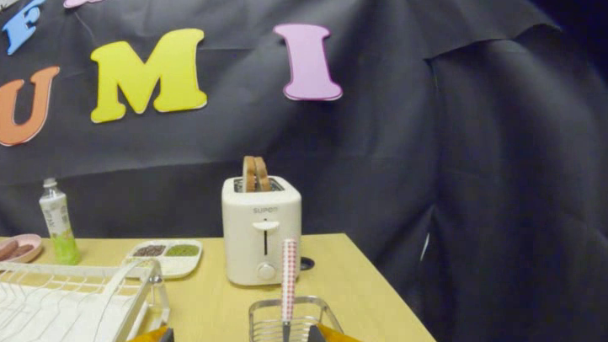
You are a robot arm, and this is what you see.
What's the distance to point <299, 40> from the camera position, in cm?
74.9
Roughly how far is point <276, 126> from point <458, 170> in the actual scene, in cm?
55.4
Locate the white toaster and estimate the distance from the camera (cm).
<260, 232>, 41.9 cm
Find a pink dish. Give the pixel, then the depth in cm.
<13, 248>, 39.7 cm
How long would a straight line from the bottle seen at <57, 221> to point <252, 25> be, in cm?
81.2
